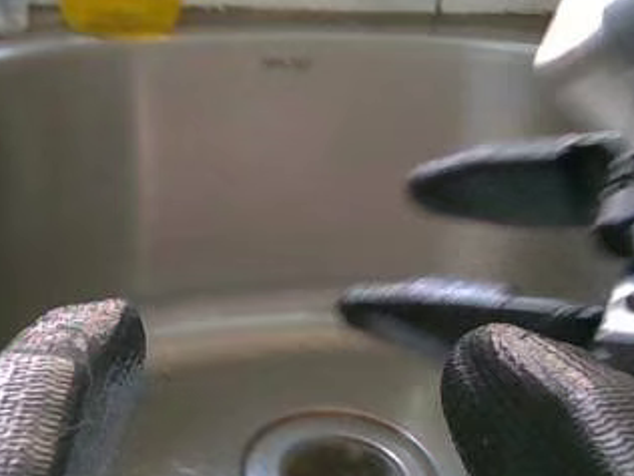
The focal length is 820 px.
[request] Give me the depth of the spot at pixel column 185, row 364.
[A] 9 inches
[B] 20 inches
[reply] [B]
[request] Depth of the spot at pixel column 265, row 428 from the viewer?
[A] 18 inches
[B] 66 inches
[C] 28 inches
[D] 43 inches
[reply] [A]
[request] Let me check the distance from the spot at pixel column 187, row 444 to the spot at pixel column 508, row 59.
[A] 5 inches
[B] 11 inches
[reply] [B]
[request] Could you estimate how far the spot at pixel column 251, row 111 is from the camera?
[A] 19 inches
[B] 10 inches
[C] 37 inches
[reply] [A]
